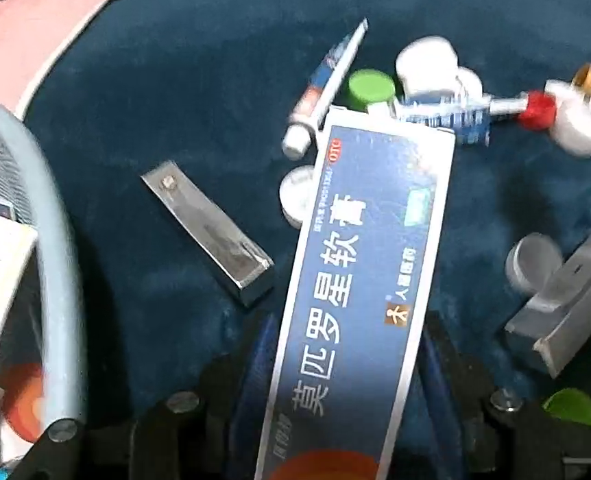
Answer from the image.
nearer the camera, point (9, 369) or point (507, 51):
point (9, 369)
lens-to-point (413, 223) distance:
0.10m
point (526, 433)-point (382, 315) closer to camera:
point (526, 433)
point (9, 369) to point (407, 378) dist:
0.15m
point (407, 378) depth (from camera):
0.10m
